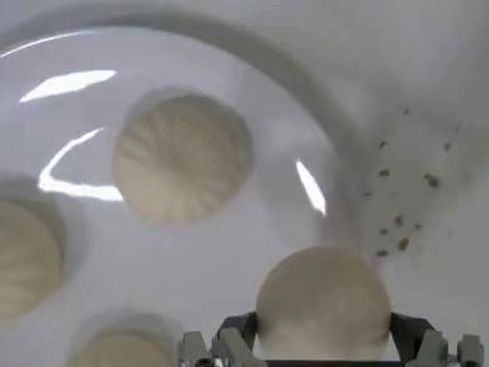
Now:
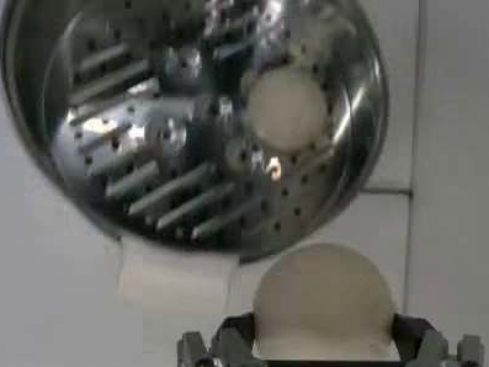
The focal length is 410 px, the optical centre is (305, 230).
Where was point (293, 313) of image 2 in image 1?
moved
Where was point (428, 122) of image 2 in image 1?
out of view
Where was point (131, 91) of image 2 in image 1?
out of view
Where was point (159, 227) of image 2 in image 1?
out of view
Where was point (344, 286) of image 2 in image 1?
moved
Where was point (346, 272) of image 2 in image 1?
moved
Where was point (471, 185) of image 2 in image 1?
out of view
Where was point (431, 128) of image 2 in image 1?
out of view
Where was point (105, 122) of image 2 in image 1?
out of view
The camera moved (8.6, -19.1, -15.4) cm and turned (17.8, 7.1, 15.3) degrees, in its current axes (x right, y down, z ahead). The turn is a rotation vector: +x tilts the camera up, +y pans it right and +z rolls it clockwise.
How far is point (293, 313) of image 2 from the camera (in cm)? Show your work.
Match in image 1: it moved, so can't triangulate
Depth ≈ 22.1 cm
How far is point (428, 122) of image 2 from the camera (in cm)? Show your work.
Match in image 1: out of view, so can't triangulate
Depth ≈ 62.0 cm
